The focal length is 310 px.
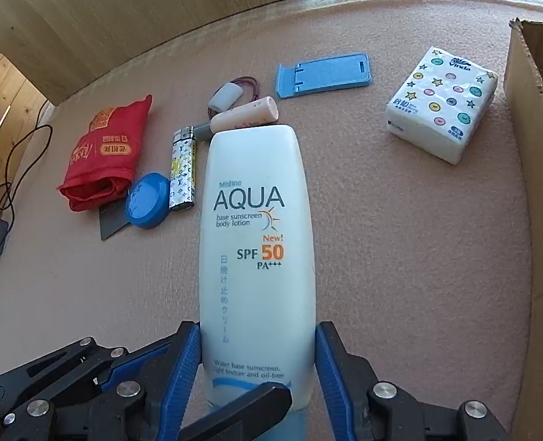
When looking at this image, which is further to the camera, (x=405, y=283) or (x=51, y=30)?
(x=51, y=30)

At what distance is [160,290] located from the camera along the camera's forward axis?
228mm

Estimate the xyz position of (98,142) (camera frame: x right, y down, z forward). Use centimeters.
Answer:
(-17.1, -8.1, 27.3)

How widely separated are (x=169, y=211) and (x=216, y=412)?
196 millimetres

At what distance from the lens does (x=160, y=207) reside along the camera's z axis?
0.802ft

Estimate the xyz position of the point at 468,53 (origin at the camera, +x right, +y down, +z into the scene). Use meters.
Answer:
(0.160, -0.138, 0.192)

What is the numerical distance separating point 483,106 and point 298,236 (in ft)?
0.485

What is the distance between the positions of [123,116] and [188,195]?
0.440 ft

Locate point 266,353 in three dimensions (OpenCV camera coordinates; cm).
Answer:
(-0.1, 4.7, 10.4)

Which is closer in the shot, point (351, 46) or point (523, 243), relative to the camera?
point (523, 243)

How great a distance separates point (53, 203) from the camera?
1.202ft

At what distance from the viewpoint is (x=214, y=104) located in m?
0.263

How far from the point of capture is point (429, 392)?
0.435ft

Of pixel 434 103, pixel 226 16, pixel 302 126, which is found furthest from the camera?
pixel 226 16

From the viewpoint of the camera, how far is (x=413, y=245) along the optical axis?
0.166m

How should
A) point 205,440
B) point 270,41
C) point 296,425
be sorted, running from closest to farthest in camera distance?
1. point 205,440
2. point 296,425
3. point 270,41

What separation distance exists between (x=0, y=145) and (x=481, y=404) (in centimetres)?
80.4

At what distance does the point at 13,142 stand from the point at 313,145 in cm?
67.8

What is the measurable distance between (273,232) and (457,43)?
0.236 metres

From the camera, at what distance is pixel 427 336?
14.5 cm

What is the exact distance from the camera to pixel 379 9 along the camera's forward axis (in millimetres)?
246

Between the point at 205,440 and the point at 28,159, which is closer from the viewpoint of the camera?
the point at 205,440

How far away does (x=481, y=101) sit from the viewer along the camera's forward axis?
0.150 meters
